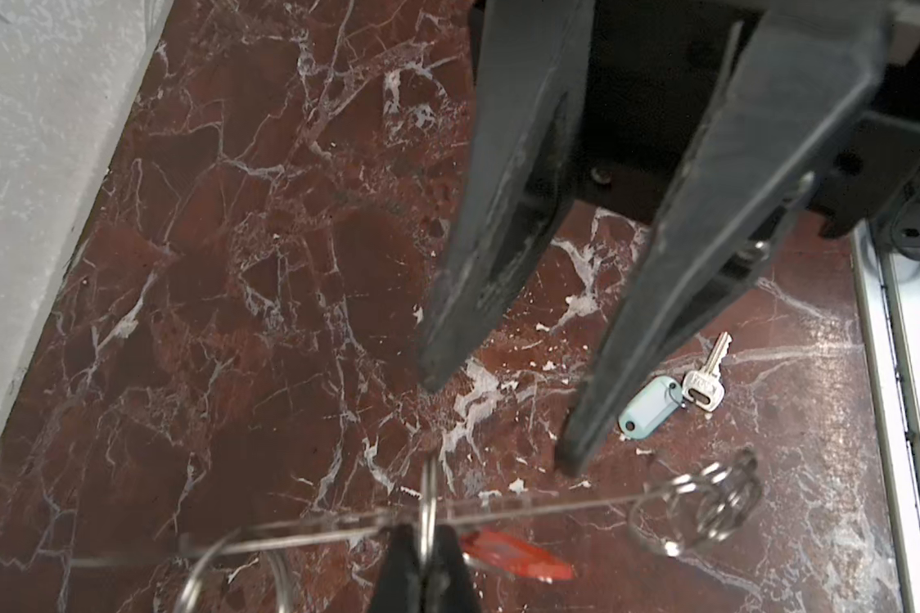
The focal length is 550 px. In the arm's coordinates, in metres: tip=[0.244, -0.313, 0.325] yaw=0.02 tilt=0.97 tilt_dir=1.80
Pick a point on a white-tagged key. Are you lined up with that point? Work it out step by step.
White-tagged key: at (656, 404)
Spot straight below the gripper: (559, 546)
Error right in the picture ≈ 0.076 m
Error up in the picture ≈ 0.082 m
Picture right, in the arm's axes = (cos(yaw), sin(yaw)) = (cos(0.02), sin(0.02)) = (1.000, 0.020)
Picture up, in the arm's axes = (-sin(yaw), cos(yaw)) = (-0.020, 1.000)
Move = error right × picture right + error up × picture up = 0.076 × (1.000, 0.020) + 0.082 × (-0.020, 1.000) = (0.074, 0.084) m
New position = tip + move = (0.244, -0.313) + (0.074, 0.084) = (0.318, -0.229) m
Length of the move = √(0.074² + 0.084²) = 0.112 m
Lined up (within 0.02 m)? 0.112 ≥ 0.02, so no
